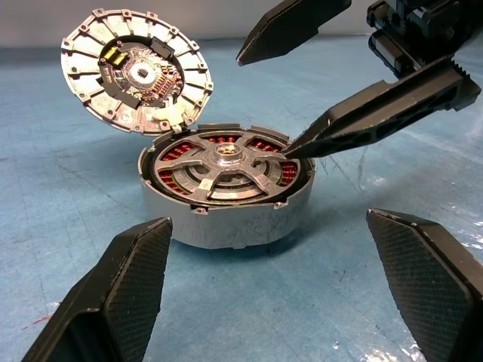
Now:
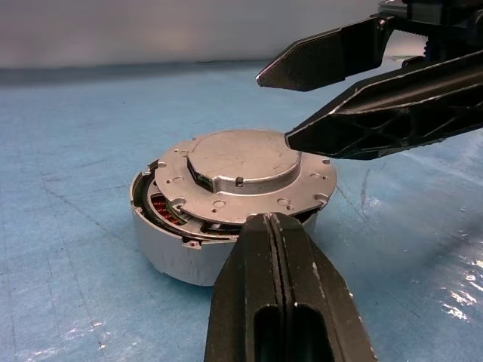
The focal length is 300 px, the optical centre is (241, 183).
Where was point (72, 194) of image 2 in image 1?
[84, 169]
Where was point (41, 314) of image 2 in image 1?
[64, 274]
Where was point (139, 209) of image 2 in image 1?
[148, 181]
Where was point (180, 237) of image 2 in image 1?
[188, 205]
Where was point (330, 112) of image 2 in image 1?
moved
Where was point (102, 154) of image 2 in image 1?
[109, 132]
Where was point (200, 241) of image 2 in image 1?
[206, 208]
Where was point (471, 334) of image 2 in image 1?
hidden
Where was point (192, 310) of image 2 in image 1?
[198, 271]
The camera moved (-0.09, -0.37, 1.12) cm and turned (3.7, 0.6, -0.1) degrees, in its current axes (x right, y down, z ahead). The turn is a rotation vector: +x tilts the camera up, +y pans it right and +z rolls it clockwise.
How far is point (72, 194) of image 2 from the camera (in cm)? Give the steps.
Same point in image 1: (84, 169)
Lens distortion: small
Without the rotation = (84, 169) rotated by (-3.7, -0.6, 0.1) degrees = (80, 188)
Disparity in x = 80 - 72 = 8 px, too small to triangulate
Estimated depth ≈ 19.6 cm
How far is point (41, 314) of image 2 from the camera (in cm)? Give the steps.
Same point in image 1: (64, 274)
Lens distortion: small
Without the rotation = (64, 274) rotated by (-3.7, -0.6, 0.1) degrees = (56, 296)
Disparity in y = 296 - 314 = -18 px
Pixels from centre = 296 - 183 = 113 px
Depth = (focal length * move down - pixels from centre * move ahead) / disparity = (300 * (-0.37) - 113 * 1.12) / (-18) = (-111 - 126.56) / (-18) = -237.56 / (-18) = 13.2 cm
